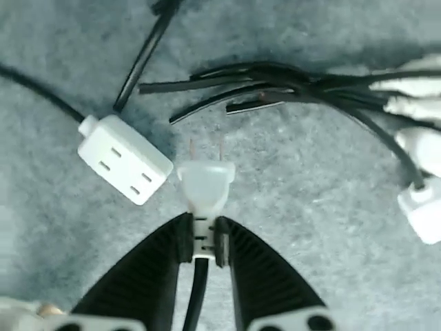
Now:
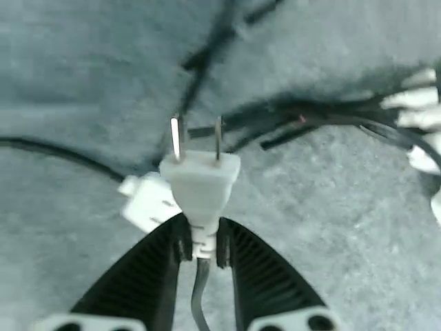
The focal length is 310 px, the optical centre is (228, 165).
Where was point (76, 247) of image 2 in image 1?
[41, 171]
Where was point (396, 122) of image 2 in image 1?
[384, 107]
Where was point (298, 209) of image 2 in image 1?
[257, 175]
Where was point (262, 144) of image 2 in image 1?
[229, 106]
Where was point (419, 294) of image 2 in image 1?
[364, 271]
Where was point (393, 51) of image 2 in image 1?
[406, 21]
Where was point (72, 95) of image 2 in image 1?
[32, 24]
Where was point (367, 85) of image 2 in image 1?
[363, 59]
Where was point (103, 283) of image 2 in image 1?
on the gripper
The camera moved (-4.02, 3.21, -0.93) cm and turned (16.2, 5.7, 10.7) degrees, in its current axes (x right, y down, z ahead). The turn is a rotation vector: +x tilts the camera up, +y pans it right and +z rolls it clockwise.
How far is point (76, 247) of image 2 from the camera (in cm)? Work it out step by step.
Match in image 1: (41, 171)
Lens distortion: small
Corrected for the turn = (41, 171) rotated by (-16.2, -5.7, -10.7) degrees = (-5, 309)
Parallax in x = -5 − 76 = -81 px
Pixels from centre = -5 − 228 = -233 px
Depth = (focal length × move right − pixels from centre × move ahead) / parallax = (310 × (-4.02) − (-233) × (-0.93)) / (-81) = (-1246.2 − 216.69) / (-81) = -1462.89 / (-81) = 18.1 cm
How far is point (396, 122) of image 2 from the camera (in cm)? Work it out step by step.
Match in image 1: (384, 107)
Lens distortion: small
Corrected for the turn = (384, 107) rotated by (-16.2, -5.7, -10.7) degrees = (339, 172)
Parallax in x = 339 − 396 = -57 px
Pixels from centre = 339 − 228 = 111 px
Depth = (focal length × move right − pixels from centre × move ahead) / parallax = (310 × (-4.02) − 111 × (-0.93)) / (-57) = (-1246.2 − (-103.23)) / (-57) = -1142.97 / (-57) = 20.1 cm
